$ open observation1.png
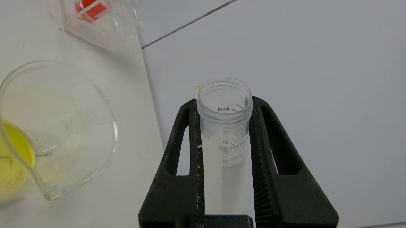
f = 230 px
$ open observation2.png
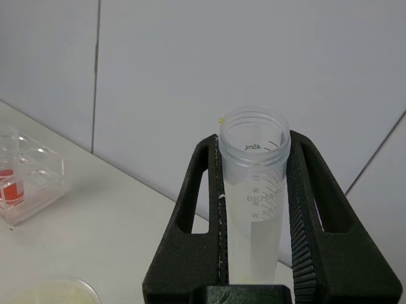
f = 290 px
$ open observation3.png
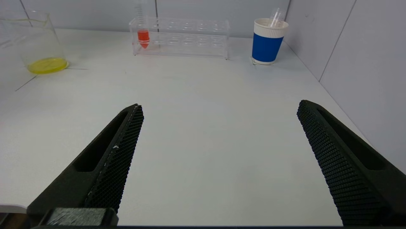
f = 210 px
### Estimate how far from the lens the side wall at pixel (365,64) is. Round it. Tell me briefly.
33 centimeters, roughly.

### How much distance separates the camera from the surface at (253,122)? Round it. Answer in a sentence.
The camera is 33 centimeters from the surface at (253,122).

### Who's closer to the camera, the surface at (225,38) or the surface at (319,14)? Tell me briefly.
The surface at (319,14).

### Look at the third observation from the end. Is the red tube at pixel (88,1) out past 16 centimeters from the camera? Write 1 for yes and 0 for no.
1

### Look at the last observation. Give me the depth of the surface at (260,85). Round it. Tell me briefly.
Looks like 42 centimeters.

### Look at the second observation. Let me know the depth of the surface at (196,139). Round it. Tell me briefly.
Depth: 43 centimeters.

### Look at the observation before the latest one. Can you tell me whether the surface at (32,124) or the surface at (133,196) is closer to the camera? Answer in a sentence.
The nearer one is the surface at (133,196).

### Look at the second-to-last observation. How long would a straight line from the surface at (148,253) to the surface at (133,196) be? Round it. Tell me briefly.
Somewhere around 11 centimeters.

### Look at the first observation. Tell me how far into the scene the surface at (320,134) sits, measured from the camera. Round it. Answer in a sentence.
The camera is 33 centimeters from the surface at (320,134).

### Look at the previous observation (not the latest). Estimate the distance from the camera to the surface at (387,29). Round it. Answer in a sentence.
I'd say 27 centimeters.

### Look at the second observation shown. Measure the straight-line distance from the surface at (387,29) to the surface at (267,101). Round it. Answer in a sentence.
I'd say 14 centimeters.

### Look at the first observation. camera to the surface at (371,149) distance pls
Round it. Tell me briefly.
About 30 centimeters.

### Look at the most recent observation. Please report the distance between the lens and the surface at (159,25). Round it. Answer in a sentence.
It's roughly 65 centimeters from the lens.

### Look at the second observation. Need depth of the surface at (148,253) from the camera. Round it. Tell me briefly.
Roughly 40 centimeters from the viewpoint.

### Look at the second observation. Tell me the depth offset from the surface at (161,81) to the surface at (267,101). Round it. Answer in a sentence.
That's about -6 centimeters.

